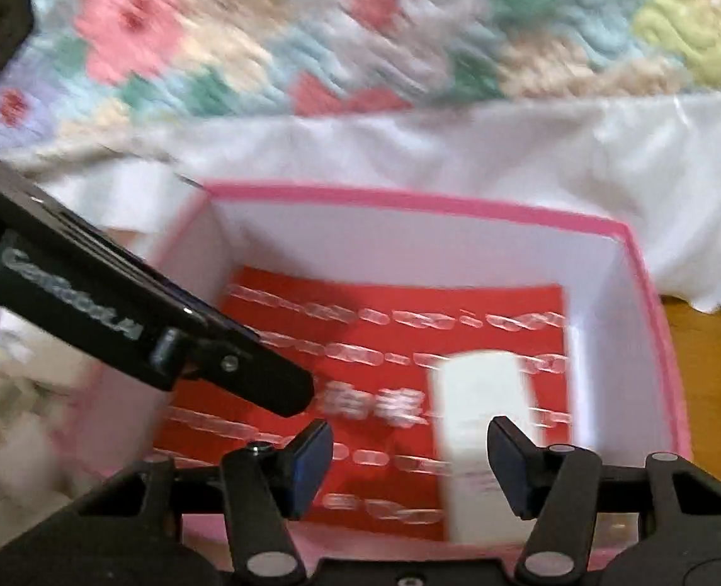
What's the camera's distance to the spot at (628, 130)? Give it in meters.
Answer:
approx. 0.274 m
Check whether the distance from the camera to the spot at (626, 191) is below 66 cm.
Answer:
yes
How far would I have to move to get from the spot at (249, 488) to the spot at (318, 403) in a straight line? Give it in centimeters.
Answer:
approx. 20.7 cm
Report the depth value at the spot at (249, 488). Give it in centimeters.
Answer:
approx. 7.9 cm
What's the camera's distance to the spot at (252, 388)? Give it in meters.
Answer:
approx. 0.138 m
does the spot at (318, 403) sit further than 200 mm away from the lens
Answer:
yes
